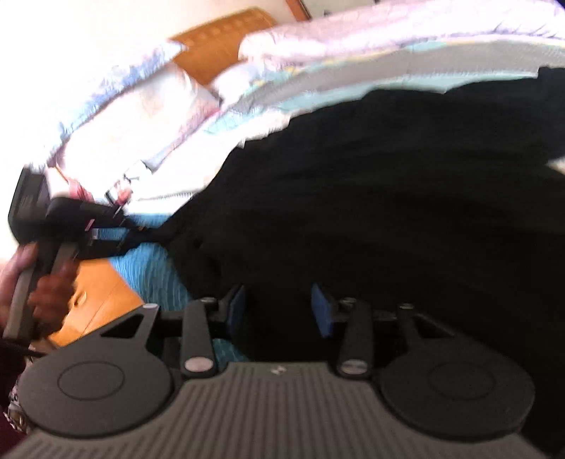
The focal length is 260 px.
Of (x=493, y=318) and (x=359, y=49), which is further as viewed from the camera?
(x=359, y=49)

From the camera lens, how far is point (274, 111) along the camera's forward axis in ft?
1.624

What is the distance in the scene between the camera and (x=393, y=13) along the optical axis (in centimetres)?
67.4

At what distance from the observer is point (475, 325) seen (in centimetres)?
8.8

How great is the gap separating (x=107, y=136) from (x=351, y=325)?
92.3 centimetres

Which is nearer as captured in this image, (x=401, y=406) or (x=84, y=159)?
(x=401, y=406)

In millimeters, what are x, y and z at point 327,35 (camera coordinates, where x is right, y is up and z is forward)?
(191, 752, 825)

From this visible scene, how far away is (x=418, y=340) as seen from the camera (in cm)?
6.3

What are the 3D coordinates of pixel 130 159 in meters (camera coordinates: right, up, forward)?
(-0.485, 0.223, 0.745)

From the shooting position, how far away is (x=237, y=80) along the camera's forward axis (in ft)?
3.181

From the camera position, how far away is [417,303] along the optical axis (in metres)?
0.111

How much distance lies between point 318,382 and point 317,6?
254.2cm

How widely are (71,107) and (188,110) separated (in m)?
0.452

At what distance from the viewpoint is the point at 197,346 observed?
0.064 metres

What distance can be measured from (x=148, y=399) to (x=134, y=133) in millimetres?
921

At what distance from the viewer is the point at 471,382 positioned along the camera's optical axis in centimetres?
4.1

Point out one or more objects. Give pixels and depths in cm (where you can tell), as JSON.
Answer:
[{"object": "orange wooden cabinet", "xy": [95, 304]}, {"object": "pants", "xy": [388, 194]}, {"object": "wooden headboard", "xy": [218, 46], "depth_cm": 129.6}]

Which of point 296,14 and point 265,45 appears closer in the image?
point 265,45
